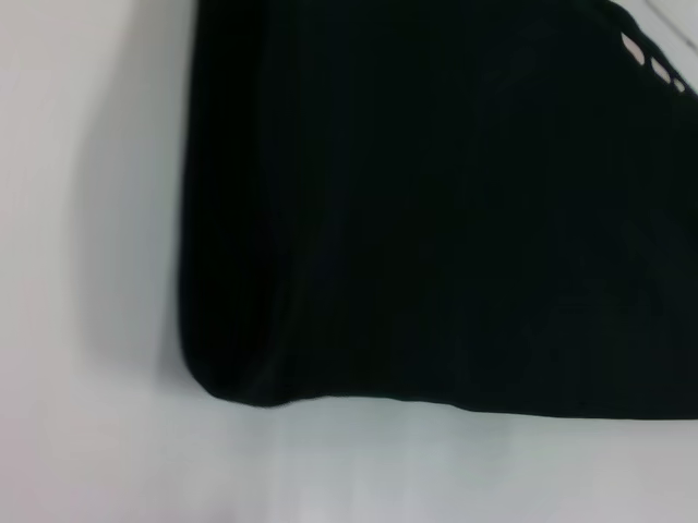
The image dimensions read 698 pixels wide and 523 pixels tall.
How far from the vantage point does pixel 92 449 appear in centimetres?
16.7

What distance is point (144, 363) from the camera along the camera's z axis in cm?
17.9

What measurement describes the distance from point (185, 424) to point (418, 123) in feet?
0.510

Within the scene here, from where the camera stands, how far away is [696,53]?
0.528 meters

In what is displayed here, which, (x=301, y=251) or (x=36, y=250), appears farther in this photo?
(x=301, y=251)

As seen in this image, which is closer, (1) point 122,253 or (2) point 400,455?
(1) point 122,253

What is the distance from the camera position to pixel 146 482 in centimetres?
17.4

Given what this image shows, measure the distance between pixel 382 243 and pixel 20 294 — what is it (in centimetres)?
13.0

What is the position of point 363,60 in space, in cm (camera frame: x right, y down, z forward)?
(0.8, -7.8, 25.6)

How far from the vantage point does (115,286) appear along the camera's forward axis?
17.7cm

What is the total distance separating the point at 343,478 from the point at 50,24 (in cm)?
16.0

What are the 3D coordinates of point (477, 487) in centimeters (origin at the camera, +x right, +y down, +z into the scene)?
(5.4, 8.9, 26.6)

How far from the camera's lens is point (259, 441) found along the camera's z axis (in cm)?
19.9

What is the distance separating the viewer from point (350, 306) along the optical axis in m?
0.234

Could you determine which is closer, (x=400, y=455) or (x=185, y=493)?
(x=185, y=493)

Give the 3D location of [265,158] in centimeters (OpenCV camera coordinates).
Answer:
(-2.4, -3.3, 20.9)

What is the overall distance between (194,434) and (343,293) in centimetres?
7.3

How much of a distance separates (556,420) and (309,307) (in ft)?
0.522

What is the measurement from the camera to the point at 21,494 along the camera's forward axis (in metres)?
0.154

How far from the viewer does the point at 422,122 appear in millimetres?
277

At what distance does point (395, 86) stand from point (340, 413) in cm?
13.1
